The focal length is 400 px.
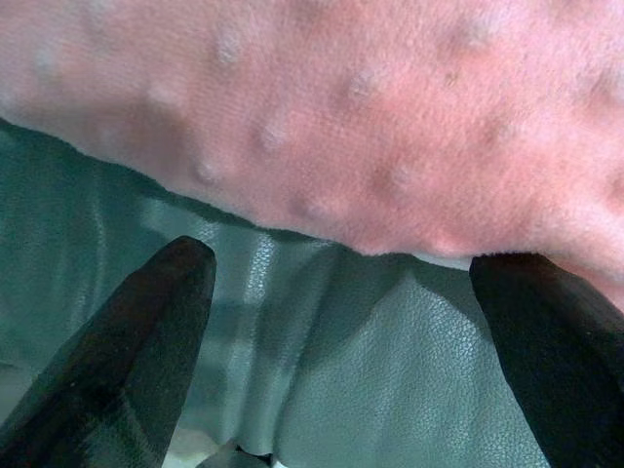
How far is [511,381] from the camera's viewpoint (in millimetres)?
84

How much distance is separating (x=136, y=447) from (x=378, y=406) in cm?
9.1

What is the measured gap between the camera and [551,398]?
0.071 metres

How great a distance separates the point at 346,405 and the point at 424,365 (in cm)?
3.0

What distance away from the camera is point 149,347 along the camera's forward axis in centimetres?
6.2

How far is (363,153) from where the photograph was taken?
0.241ft

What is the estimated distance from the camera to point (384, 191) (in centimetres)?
7.6

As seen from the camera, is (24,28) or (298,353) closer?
(24,28)

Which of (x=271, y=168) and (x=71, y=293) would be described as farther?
(x=71, y=293)

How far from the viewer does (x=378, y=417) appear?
13.4 cm

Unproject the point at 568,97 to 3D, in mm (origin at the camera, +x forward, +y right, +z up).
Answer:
(66, 43, 23)

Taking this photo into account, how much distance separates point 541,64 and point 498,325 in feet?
0.171

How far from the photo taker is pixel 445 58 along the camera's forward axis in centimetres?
6.4

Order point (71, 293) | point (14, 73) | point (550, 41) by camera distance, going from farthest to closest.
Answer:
point (71, 293) > point (14, 73) > point (550, 41)

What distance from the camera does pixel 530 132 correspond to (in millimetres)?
67

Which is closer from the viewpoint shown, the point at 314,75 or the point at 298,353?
the point at 314,75

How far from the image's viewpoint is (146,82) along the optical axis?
0.078 meters

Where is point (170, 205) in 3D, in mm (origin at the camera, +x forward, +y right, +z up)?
(132, -48, 9)

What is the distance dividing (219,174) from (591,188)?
2.83 inches

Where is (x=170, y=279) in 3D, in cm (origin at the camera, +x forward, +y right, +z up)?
(7.6, -2.8, -0.9)

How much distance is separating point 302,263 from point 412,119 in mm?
80

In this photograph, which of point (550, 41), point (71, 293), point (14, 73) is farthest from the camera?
point (71, 293)
